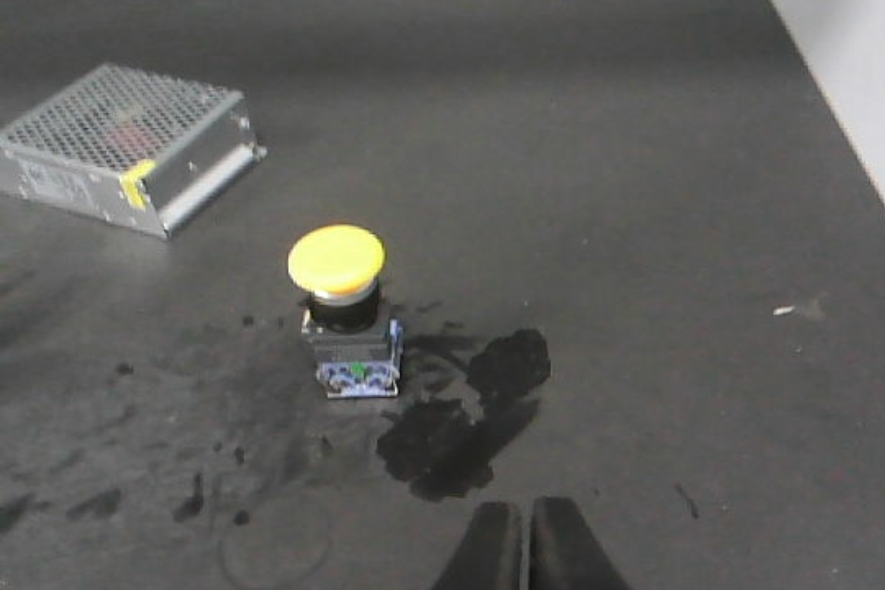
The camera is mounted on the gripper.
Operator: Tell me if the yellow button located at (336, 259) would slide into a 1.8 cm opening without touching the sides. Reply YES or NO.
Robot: NO.
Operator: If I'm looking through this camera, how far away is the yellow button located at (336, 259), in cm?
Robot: 33.1
